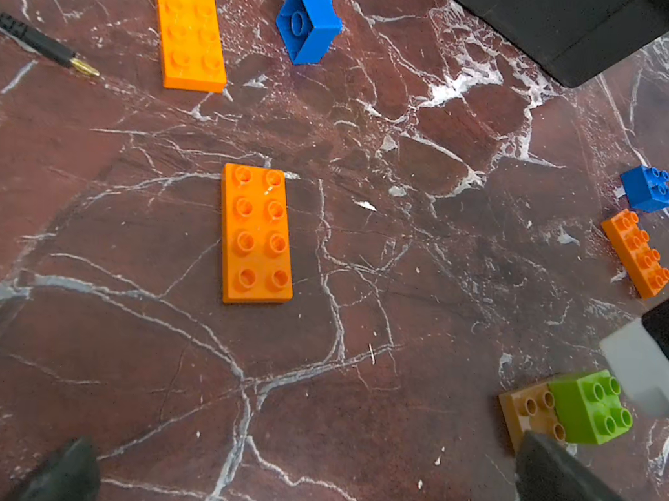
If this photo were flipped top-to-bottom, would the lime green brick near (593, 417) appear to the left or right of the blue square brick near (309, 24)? right
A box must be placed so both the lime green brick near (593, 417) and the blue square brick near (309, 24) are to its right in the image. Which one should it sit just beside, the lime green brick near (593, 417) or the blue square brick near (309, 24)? the blue square brick
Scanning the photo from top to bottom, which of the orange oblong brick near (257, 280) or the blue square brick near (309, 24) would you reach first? the blue square brick
